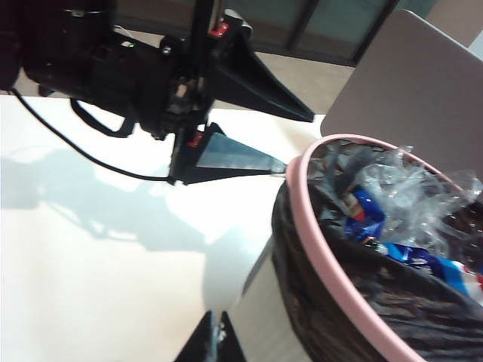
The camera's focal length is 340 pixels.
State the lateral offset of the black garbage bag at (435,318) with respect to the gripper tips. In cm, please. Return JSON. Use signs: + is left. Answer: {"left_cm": -12.0}
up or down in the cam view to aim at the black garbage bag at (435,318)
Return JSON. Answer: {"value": "down"}
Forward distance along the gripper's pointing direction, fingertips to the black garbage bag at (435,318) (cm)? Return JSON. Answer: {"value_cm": 7.2}
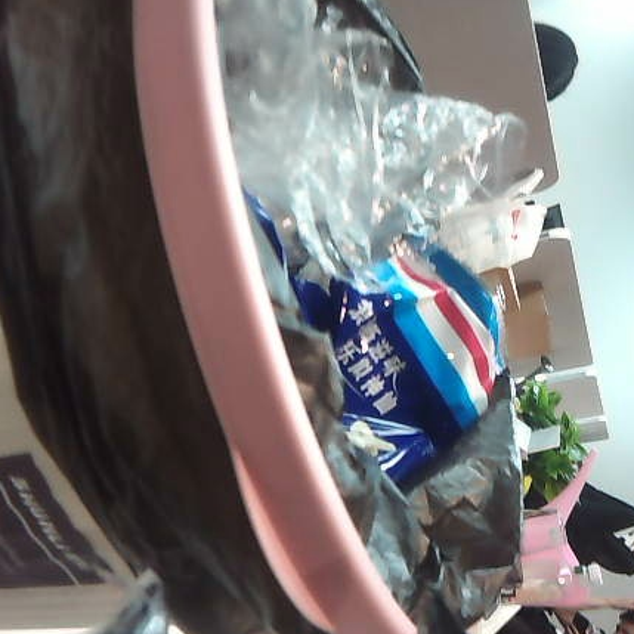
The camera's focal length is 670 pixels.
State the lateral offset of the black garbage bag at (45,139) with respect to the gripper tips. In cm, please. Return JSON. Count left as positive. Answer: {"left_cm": 4.8}
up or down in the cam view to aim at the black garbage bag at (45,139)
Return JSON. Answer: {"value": "up"}
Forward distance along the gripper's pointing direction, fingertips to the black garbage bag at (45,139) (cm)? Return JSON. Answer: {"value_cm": 6.1}
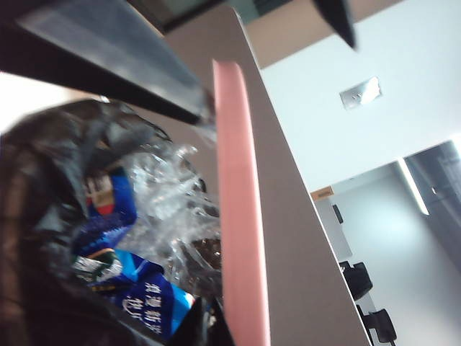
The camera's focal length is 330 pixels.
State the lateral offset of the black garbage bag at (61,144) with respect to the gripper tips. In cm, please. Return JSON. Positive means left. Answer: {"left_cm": 7.7}
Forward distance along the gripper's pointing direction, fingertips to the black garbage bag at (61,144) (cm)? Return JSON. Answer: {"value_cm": 8.0}
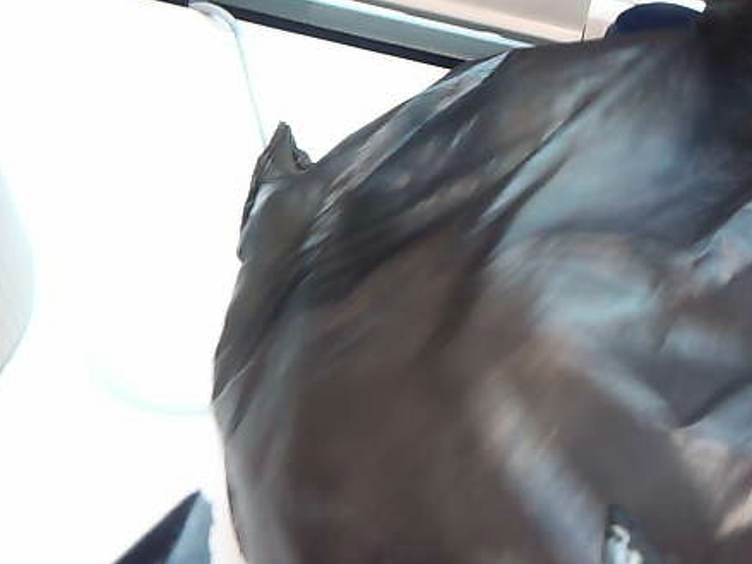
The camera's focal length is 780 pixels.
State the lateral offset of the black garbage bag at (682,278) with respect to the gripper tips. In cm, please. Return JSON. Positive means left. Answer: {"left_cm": -7.1}
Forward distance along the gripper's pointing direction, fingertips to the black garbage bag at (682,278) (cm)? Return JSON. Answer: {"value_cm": 13.5}
